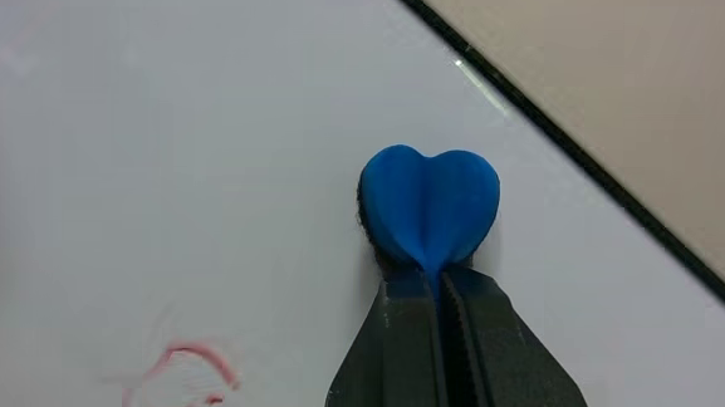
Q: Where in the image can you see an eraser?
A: (429,209)
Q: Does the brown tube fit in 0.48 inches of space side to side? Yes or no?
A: No brown tube in this image.
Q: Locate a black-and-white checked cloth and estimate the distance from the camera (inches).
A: Not found.
